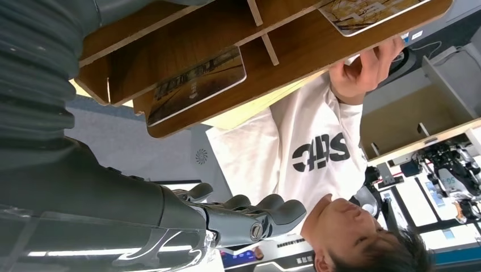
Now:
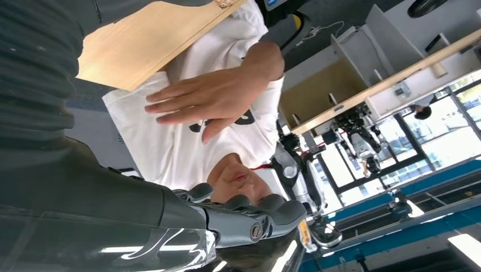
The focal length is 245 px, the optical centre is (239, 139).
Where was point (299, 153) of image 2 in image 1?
[377, 187]
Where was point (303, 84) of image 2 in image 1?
[384, 110]
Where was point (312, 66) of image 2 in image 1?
[396, 90]
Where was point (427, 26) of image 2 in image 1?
out of view
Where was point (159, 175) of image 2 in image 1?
hidden
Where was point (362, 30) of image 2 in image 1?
[465, 50]
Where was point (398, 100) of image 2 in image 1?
out of view
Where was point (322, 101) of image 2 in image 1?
[409, 130]
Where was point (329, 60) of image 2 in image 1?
[418, 84]
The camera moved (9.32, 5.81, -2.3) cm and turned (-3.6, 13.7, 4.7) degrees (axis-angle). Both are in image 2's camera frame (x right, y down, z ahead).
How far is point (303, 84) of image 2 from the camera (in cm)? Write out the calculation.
Same point in image 1: (384, 110)
Lens distortion: small
Corrected for the turn = (384, 110) rotated by (3.6, -13.7, -4.7) degrees = (311, 89)
Shift in x = 311 - 303 = 8 px, too small to triangulate
Depth ≈ 263.6 cm
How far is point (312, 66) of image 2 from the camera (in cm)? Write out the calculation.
Same point in image 1: (396, 90)
Lens distortion: small
Corrected for the turn = (396, 90) rotated by (3.6, -13.7, -4.7) degrees = (320, 71)
Shift in x = 320 - 312 = 8 px, too small to triangulate
Depth ≈ 264.8 cm
